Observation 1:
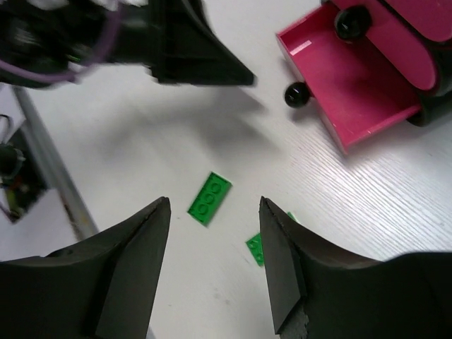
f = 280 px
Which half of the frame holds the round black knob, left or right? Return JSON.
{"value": "right"}
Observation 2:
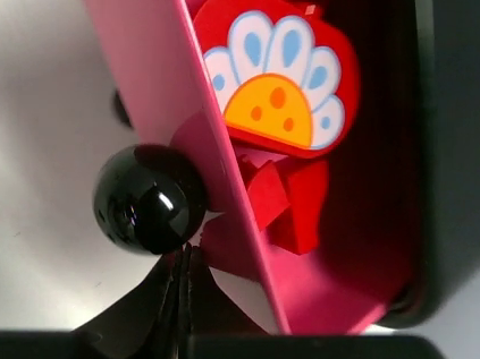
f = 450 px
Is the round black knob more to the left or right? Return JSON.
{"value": "left"}
